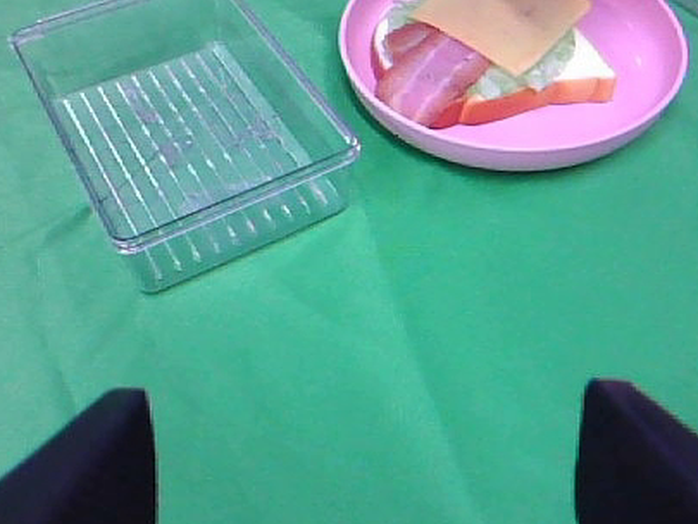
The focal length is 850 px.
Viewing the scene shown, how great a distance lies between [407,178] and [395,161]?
0.015 metres

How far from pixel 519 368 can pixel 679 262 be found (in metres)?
0.111

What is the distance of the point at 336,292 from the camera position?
1.436 ft

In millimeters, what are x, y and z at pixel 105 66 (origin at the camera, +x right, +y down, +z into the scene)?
(-154, -124, 539)

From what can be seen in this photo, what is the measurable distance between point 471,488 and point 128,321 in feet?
0.609

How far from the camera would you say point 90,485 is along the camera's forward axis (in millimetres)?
96

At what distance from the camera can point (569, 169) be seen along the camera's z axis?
48.7 centimetres

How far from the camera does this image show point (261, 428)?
39.3cm

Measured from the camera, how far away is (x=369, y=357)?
0.413 metres

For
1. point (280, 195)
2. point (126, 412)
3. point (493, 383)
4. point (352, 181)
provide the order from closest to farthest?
point (126, 412) → point (493, 383) → point (280, 195) → point (352, 181)

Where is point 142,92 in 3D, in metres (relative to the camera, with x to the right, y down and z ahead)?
(-0.130, -0.107, 0.534)

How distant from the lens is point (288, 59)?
1.560ft

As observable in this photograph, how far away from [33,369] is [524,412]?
0.765ft

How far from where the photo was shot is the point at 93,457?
97 mm

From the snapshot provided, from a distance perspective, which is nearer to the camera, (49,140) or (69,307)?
(69,307)

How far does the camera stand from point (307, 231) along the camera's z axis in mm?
463

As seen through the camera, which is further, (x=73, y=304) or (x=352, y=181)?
(x=352, y=181)

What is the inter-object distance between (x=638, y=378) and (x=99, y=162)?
31.8cm

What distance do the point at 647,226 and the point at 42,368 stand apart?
32.0 centimetres

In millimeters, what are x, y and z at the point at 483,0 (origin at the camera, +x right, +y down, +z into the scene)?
(85, -164, 528)

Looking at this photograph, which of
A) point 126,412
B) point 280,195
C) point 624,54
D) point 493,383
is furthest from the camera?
point 624,54

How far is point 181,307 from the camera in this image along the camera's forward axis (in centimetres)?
43.4

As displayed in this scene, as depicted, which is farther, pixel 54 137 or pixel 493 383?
pixel 54 137
